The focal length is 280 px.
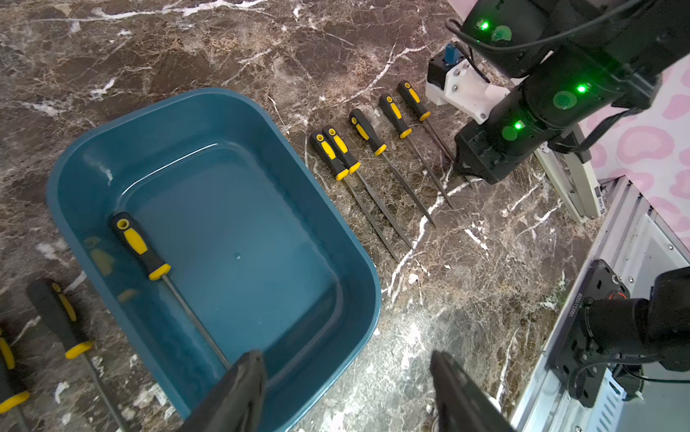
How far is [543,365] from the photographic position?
0.357 meters

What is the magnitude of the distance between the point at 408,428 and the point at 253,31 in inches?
18.28

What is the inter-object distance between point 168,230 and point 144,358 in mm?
112

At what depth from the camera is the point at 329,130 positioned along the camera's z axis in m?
0.329

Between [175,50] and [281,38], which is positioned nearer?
[175,50]

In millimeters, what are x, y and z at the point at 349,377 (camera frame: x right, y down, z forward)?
(5, 149, 277)

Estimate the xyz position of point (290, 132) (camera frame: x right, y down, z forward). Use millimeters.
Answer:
(-66, -94, 329)

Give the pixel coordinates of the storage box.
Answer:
[84, 165]

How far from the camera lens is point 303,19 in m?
0.384

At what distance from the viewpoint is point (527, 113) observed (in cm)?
24.3

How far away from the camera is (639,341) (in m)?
0.323

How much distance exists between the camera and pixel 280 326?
26.6 cm

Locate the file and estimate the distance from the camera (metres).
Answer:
(142,243), 0.235 metres

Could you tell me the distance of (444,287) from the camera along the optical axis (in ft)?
1.112

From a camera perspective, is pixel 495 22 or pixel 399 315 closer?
pixel 495 22

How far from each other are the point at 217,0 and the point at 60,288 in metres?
0.341

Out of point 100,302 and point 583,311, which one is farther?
point 583,311

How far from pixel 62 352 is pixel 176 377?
0.106 meters

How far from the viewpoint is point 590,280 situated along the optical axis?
413mm
